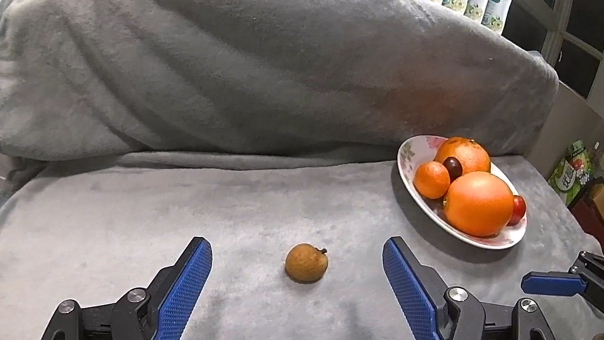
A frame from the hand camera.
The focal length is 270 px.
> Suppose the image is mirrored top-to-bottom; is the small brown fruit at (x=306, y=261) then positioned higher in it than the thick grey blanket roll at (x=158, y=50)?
yes
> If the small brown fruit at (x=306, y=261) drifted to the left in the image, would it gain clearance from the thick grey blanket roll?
no
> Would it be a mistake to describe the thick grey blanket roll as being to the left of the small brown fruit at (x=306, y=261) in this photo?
no
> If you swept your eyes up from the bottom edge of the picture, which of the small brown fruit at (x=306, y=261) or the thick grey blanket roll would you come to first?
the small brown fruit
